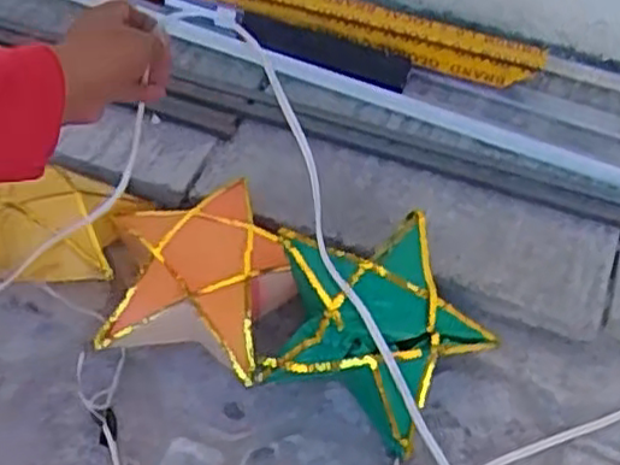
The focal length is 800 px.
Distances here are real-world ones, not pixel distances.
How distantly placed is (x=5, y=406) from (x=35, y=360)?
0.051 m

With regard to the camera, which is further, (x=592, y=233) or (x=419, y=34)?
(x=419, y=34)

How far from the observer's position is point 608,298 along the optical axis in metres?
0.827

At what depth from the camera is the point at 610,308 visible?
82.0 centimetres

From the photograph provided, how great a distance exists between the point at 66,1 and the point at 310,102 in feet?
1.254

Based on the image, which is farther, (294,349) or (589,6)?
(589,6)

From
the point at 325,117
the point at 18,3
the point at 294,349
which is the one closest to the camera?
the point at 294,349

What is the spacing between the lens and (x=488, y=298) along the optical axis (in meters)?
0.818

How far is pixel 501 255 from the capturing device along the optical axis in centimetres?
84.3

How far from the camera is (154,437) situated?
2.413 feet

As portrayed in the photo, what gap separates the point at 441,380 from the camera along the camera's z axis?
0.779 m

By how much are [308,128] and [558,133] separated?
0.312 m

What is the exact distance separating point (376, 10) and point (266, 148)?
0.251 metres

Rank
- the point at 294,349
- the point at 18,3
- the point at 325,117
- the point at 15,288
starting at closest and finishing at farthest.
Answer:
1. the point at 294,349
2. the point at 15,288
3. the point at 325,117
4. the point at 18,3

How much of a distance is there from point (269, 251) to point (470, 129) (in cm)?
34.3

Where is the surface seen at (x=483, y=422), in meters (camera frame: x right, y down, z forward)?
(0.167, 0.182, 0.765)

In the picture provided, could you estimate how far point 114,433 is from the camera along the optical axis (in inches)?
29.06

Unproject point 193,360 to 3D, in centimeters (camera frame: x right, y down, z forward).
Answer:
(-11.2, 12.3, 77.3)

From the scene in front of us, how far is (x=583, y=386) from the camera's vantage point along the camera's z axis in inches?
30.65

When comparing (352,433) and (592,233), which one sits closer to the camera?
(352,433)

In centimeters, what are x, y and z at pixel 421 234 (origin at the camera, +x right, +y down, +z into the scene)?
(11.0, 0.2, 78.3)

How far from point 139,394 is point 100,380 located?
0.044 metres

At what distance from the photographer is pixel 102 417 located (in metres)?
0.739
